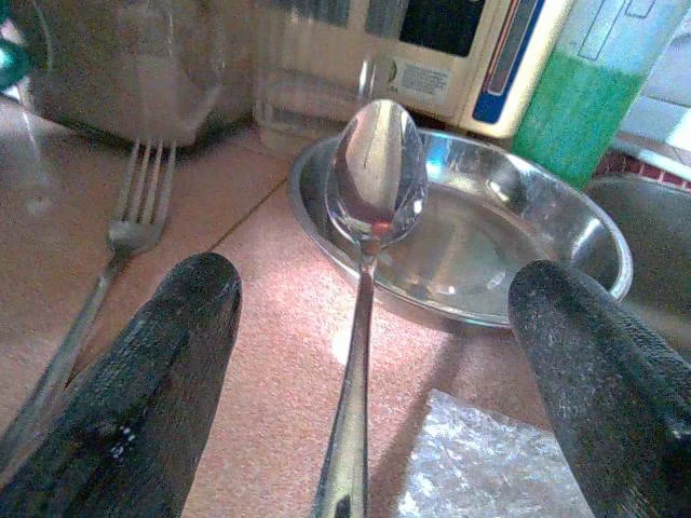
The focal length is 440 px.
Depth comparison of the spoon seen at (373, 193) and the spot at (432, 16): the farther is the spot at (432, 16).
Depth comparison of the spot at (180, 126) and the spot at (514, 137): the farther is the spot at (514, 137).
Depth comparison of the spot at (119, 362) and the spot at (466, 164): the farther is the spot at (466, 164).
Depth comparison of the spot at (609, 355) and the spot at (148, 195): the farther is the spot at (148, 195).
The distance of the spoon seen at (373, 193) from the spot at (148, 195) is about 126 mm.
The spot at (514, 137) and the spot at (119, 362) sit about 302 mm from each other.
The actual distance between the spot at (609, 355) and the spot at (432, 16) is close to 264 mm.
